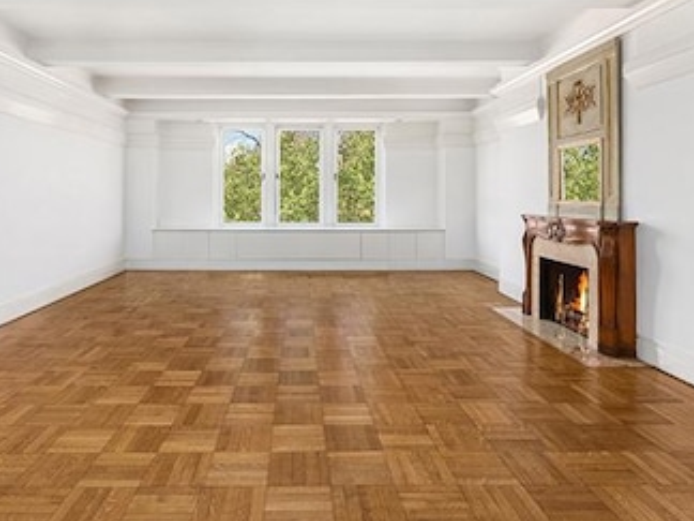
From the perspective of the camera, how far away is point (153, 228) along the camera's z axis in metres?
11.3

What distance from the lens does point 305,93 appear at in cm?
924

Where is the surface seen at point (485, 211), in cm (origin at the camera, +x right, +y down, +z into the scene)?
(211, -79, 1125)

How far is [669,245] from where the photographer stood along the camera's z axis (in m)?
5.10

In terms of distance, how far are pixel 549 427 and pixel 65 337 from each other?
4.08 m

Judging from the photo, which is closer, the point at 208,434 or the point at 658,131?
the point at 208,434

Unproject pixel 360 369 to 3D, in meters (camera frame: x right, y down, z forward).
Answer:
(0.09, 0.75, 5.12)

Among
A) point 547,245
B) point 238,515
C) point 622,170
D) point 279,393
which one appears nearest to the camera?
point 238,515

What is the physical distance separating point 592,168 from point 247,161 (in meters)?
6.71

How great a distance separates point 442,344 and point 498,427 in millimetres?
2156

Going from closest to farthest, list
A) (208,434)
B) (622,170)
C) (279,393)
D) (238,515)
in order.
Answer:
(238,515), (208,434), (279,393), (622,170)

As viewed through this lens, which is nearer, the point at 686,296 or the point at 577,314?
the point at 686,296

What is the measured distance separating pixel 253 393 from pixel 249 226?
7402 millimetres

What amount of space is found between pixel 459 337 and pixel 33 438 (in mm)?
3765

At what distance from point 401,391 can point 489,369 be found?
908 millimetres

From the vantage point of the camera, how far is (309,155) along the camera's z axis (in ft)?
38.6

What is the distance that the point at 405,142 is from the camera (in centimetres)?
1182

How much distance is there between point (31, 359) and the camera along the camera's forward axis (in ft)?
17.3

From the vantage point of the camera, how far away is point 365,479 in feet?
10.4

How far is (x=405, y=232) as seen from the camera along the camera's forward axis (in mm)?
11679

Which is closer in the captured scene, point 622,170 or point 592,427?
point 592,427

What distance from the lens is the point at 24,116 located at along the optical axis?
7.04 m

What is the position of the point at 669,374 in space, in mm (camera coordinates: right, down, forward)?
(2165, 747, 5131)
